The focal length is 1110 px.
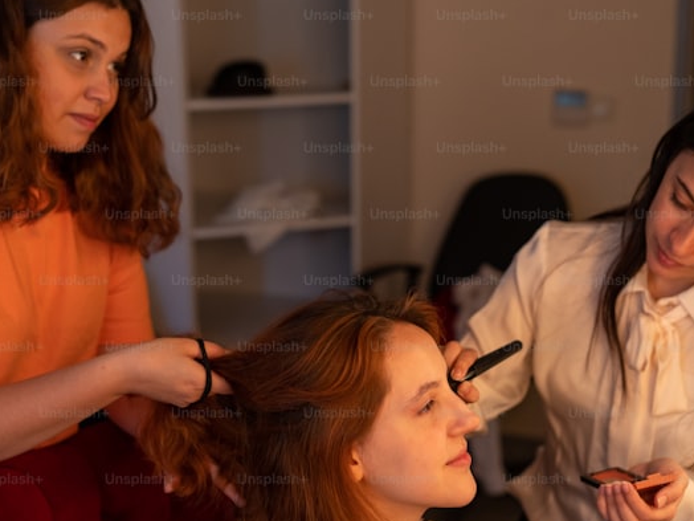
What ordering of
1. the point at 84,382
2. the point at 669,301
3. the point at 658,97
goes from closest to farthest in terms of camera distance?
1. the point at 84,382
2. the point at 669,301
3. the point at 658,97

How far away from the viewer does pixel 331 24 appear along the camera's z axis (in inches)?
145

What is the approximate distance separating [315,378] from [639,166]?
2.53 meters

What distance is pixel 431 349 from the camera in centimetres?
139

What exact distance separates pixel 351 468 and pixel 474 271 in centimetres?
221

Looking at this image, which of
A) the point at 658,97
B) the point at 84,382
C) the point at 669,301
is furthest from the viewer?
the point at 658,97

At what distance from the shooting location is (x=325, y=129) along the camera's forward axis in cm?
373

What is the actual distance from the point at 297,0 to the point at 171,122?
704 mm

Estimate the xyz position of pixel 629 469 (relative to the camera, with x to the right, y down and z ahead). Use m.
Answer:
(0.39, 0.29, 1.54)

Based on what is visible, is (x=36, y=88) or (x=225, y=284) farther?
(x=225, y=284)

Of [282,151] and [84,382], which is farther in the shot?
[282,151]

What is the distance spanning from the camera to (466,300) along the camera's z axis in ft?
10.7

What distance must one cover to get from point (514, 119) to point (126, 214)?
7.51 feet

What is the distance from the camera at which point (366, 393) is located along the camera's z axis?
1.34 meters

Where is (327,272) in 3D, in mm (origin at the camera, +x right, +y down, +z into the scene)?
(-67, 42, 3831)

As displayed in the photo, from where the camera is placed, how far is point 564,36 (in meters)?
3.64

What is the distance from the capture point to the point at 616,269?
5.25ft

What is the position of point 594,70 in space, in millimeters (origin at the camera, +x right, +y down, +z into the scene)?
(785, -602, 3631)

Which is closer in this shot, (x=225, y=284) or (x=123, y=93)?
(x=123, y=93)

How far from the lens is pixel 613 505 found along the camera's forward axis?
1425 millimetres

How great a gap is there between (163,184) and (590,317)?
0.67 metres

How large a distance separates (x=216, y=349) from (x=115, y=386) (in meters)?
0.14

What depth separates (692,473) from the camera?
1.53 metres
